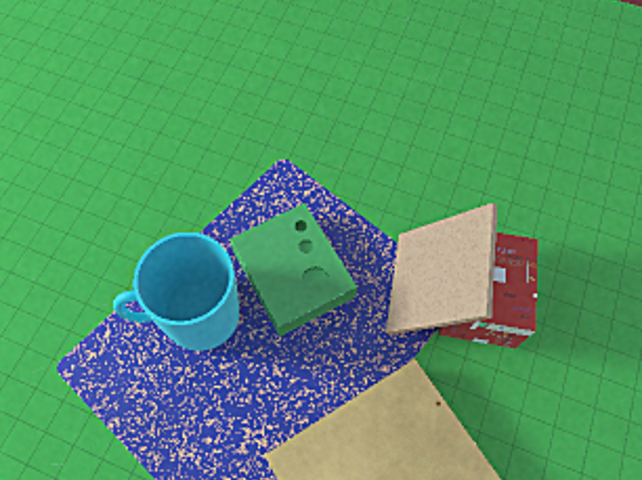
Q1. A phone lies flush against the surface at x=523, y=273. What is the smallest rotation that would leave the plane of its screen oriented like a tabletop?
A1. 0 degrees

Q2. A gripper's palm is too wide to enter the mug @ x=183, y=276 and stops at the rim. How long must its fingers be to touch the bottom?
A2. 9.9 centimetres

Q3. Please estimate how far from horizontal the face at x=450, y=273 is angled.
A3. 52 degrees

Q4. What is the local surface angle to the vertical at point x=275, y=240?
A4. 90 degrees

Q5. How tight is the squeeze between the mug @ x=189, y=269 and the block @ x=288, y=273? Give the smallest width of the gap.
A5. 1.8 centimetres

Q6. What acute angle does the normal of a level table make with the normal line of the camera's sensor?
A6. 26 degrees

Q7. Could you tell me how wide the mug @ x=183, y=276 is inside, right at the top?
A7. 8.3 centimetres

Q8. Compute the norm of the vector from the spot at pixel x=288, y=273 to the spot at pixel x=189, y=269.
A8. 10.2 centimetres

